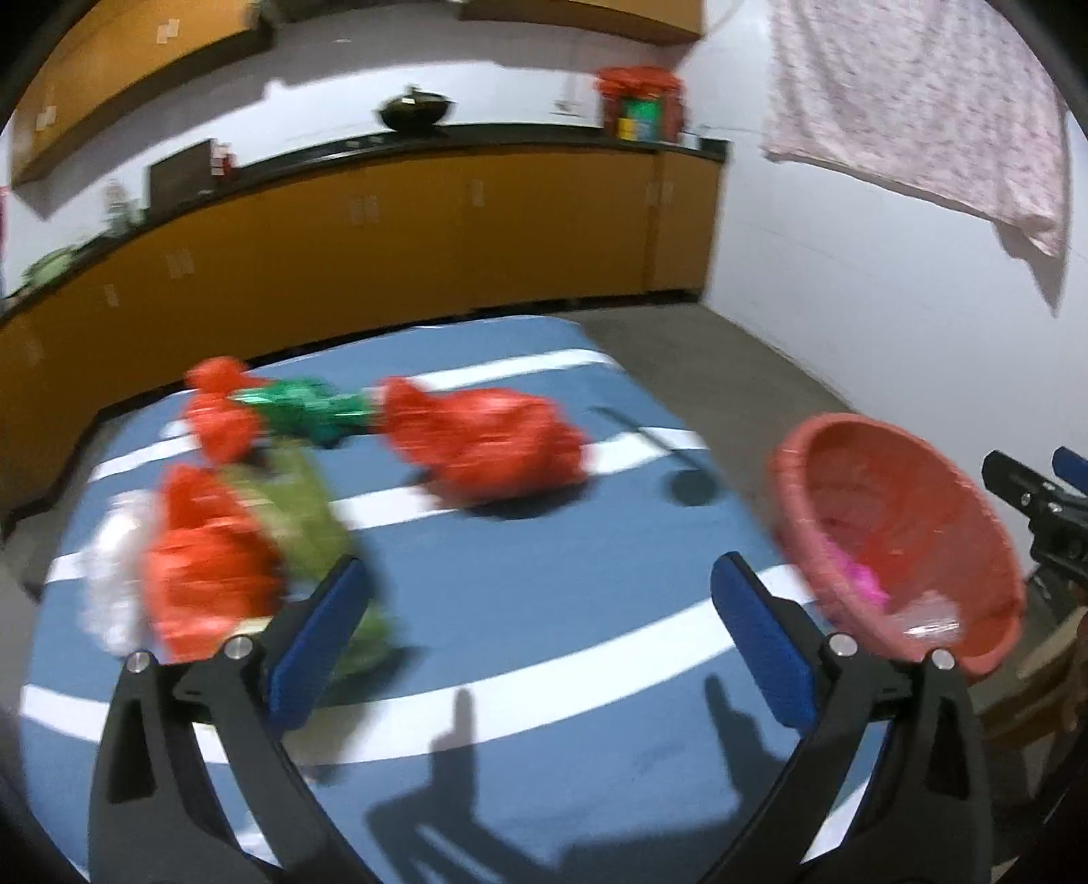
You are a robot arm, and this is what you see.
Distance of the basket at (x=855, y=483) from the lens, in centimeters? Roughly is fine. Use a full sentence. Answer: The range from the camera to the basket at (x=855, y=483) is 35 centimeters.
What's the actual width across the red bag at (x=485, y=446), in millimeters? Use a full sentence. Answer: Width-wise, the red bag at (x=485, y=446) comes in at 64 millimeters.
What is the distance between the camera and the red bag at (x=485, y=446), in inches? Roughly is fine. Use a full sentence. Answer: The camera is separated from the red bag at (x=485, y=446) by 9 inches.
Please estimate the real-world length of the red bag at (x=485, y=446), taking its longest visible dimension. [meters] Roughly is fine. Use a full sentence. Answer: Taking its longest dimension, the red bag at (x=485, y=446) measures about 0.11 meters.
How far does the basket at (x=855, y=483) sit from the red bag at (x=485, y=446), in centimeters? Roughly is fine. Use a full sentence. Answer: The red bag at (x=485, y=446) and the basket at (x=855, y=483) are 39 centimeters apart.
